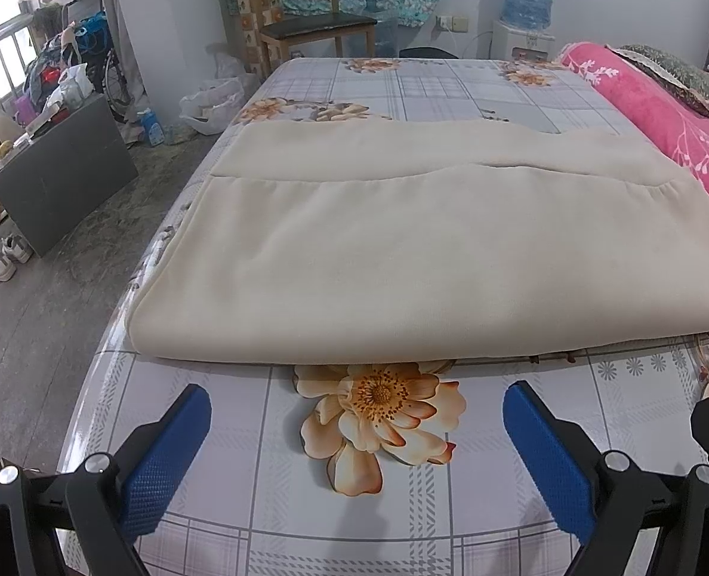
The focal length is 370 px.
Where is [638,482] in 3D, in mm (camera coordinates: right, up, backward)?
(59, -41, -51)

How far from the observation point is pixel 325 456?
174mm

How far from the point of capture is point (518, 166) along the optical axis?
0.819ft

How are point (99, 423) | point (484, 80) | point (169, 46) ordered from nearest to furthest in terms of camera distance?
point (99, 423) < point (484, 80) < point (169, 46)

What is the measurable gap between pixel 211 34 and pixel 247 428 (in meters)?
1.96

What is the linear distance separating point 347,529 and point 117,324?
213mm

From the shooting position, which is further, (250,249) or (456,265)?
(250,249)

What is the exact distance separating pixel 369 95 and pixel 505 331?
40.1 cm

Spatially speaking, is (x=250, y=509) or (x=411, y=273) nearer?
(x=250, y=509)

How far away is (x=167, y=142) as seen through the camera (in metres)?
1.44

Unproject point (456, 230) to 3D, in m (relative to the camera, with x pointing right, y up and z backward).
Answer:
(0.061, 0.035, -0.214)

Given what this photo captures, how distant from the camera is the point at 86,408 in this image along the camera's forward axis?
0.19 meters

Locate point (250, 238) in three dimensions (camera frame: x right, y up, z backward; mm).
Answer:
(-71, 34, -245)

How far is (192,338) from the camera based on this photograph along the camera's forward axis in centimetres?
19.8

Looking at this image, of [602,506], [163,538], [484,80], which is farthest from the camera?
[484,80]

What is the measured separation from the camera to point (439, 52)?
1.44 metres

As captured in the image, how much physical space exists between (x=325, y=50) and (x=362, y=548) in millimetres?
1963

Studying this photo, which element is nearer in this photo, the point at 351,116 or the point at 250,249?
the point at 250,249

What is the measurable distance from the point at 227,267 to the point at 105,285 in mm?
955

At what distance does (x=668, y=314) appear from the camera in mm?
169

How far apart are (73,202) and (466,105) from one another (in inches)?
54.68

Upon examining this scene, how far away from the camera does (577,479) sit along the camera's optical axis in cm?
6.0

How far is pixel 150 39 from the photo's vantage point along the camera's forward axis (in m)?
1.18
